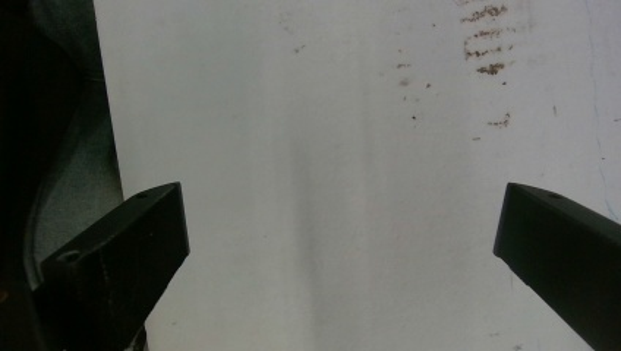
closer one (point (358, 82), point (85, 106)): point (358, 82)
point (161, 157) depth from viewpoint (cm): 19.9
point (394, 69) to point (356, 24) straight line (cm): 3.6
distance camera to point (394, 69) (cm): 19.5
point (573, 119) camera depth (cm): 19.6
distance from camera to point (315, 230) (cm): 20.1
